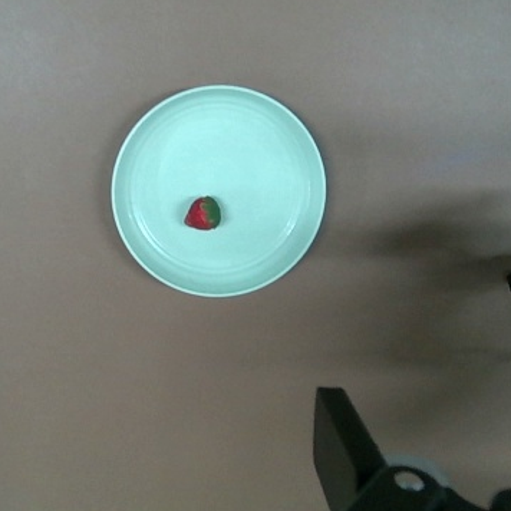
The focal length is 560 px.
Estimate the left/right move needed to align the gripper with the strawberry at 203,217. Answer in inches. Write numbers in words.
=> right one inch
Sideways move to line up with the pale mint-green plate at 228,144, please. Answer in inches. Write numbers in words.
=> right two inches
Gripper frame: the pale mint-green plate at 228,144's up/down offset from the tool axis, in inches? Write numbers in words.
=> up four inches
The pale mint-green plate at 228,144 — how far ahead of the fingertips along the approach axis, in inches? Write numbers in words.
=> fifteen inches
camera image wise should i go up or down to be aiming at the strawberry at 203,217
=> up
